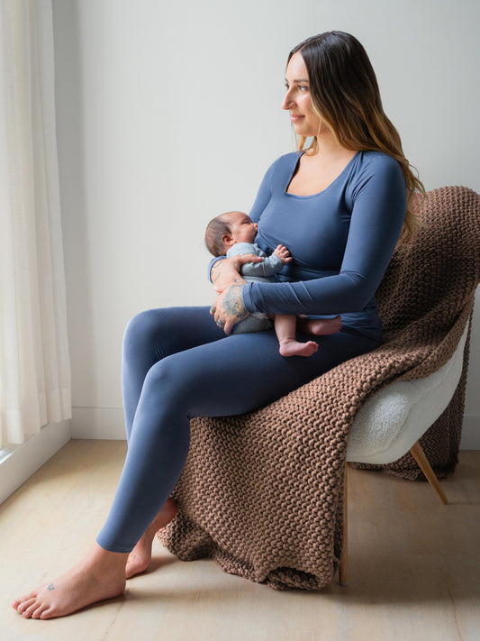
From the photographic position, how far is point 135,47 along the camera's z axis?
2.06m

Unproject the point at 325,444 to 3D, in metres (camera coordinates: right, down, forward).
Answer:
(0.17, 0.25, 1.25)

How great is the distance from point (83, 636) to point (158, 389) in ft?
1.65

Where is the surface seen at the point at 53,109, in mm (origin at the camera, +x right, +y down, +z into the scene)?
(-602, -680, 1996)

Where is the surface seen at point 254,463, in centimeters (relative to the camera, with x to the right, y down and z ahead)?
(3, 31, 135)

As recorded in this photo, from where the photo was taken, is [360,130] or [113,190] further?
[113,190]

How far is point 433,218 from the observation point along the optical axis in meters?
1.70

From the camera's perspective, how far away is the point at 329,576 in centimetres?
129

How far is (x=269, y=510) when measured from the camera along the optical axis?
1.34 metres

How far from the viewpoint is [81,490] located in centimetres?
186

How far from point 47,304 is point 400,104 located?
131 cm

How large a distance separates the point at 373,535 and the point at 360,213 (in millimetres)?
849

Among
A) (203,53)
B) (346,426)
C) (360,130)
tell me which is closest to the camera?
(346,426)

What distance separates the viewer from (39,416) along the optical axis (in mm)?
1956

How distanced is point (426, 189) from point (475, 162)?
17 cm

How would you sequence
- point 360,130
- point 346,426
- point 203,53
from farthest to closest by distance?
point 203,53 → point 360,130 → point 346,426

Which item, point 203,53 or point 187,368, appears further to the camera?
point 203,53

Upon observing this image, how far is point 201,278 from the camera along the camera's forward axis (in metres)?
2.19

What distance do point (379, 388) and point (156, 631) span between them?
2.19 feet

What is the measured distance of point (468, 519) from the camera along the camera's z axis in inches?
67.2

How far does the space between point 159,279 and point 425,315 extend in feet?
3.31

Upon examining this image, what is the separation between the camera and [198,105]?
2.07 metres

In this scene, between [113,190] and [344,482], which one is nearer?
[344,482]
